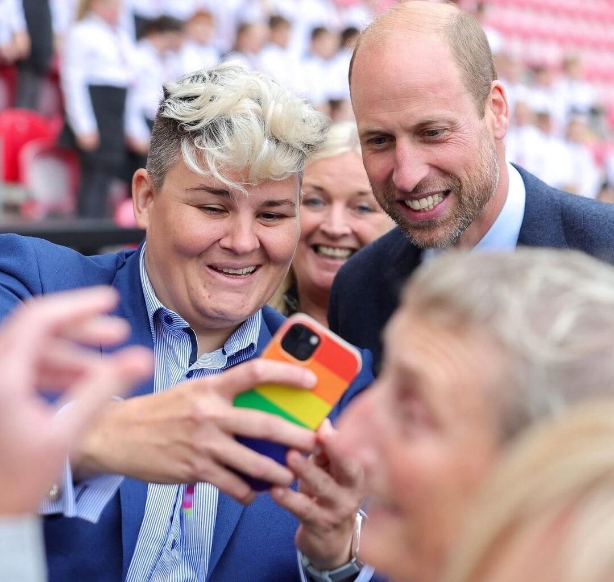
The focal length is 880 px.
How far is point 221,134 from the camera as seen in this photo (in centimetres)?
174

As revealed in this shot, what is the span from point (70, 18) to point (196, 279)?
5.08 meters

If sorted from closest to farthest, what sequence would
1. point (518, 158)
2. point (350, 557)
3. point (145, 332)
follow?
point (350, 557)
point (145, 332)
point (518, 158)

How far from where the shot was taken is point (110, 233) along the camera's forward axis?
460 centimetres

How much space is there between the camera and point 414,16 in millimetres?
2275

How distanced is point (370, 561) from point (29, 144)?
5358 millimetres

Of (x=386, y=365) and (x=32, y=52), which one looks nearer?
(x=386, y=365)

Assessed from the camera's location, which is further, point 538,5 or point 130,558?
point 538,5

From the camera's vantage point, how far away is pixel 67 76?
230 inches

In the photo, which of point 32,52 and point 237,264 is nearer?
point 237,264

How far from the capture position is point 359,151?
2.86m

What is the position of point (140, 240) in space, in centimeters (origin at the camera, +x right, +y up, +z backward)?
(-87, 26, -462)

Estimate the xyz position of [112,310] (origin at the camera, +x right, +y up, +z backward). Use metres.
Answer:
(-0.39, -0.04, -1.76)

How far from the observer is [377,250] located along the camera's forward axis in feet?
8.23

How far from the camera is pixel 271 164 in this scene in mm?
1742

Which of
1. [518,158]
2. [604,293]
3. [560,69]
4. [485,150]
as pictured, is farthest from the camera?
[560,69]

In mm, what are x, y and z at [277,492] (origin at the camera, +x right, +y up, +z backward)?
(-42, -286, -1256)

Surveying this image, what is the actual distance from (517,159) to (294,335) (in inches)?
347

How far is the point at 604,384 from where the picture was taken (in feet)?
2.55

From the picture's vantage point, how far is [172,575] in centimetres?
152

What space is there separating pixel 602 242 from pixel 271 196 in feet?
2.68

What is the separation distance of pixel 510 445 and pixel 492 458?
0.02 metres

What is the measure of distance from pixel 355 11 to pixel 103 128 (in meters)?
3.76
